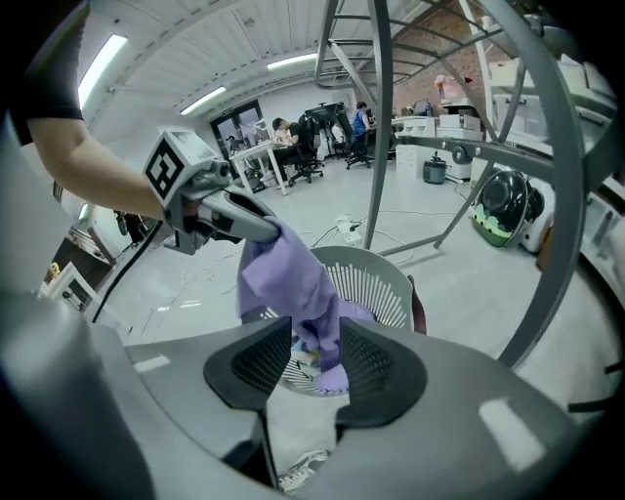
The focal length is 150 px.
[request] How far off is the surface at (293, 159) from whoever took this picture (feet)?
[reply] 7.1 feet from the camera.
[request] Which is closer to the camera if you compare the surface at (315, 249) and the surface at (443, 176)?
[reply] That would be the surface at (315, 249).
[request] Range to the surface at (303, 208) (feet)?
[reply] Roughly 5.0 feet from the viewpoint.
